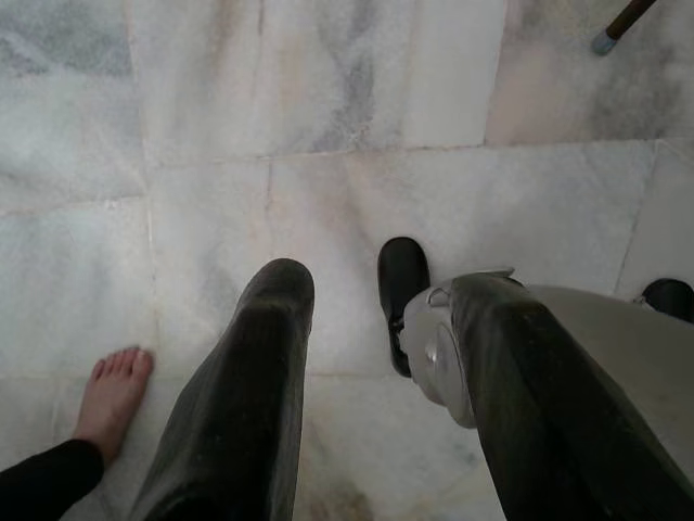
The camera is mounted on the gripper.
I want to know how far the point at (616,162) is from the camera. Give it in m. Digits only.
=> 0.593
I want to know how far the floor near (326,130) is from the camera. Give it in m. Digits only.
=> 0.620
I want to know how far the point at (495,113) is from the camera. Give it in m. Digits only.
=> 0.601
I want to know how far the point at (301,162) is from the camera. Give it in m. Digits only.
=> 0.624
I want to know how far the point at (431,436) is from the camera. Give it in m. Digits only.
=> 0.628
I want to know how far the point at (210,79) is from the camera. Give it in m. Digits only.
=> 0.629
